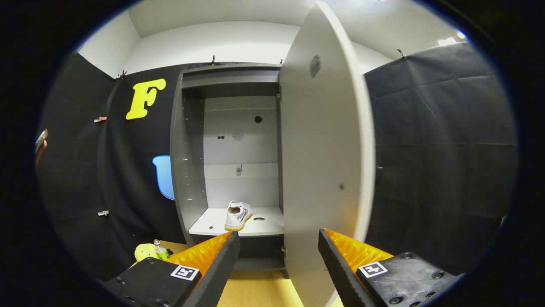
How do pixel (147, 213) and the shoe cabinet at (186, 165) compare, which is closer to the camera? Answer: the shoe cabinet at (186, 165)
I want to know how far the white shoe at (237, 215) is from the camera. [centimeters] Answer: 52.6 centimeters
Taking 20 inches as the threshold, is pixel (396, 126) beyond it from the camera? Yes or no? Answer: yes
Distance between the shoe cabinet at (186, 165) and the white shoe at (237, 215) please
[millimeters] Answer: 266 millimeters
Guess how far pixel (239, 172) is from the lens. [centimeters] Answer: 75.2 centimeters
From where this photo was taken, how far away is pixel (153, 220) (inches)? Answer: 27.7 inches
